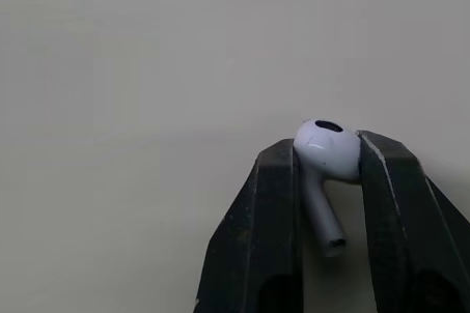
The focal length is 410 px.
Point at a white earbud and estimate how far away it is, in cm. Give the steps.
Position in the image: (327, 161)
Opposite edges: (327, 121), (327, 256)
Apparent span = 256 − 121 = 135 px
True span ≈ 3.0 cm
Depth = focal length × true span / apparent span = 410 × 3.0 / 135 = 9.1 cm
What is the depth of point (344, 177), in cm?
9.2
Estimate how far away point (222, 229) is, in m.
0.07
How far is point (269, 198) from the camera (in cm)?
7.0
